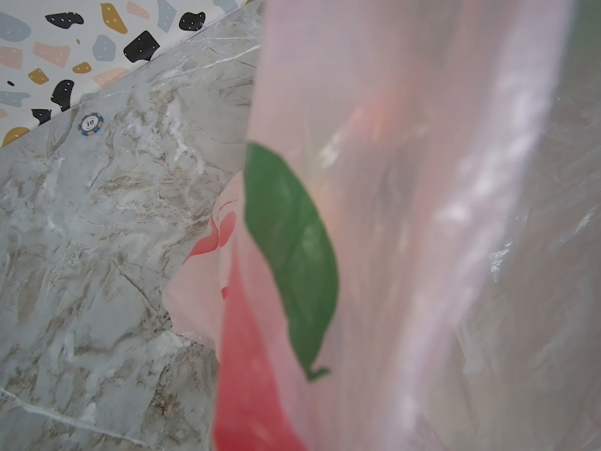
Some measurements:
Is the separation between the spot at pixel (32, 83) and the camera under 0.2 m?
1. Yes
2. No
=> 2
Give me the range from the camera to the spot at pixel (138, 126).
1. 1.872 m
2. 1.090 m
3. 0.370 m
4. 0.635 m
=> 3
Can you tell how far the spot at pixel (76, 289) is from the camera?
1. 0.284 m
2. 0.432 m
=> 1
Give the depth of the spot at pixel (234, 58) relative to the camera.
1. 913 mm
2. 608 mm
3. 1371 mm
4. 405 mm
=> 4
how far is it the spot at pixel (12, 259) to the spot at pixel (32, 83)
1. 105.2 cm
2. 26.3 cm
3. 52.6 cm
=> 2
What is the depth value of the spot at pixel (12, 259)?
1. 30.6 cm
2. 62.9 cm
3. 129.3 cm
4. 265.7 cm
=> 1
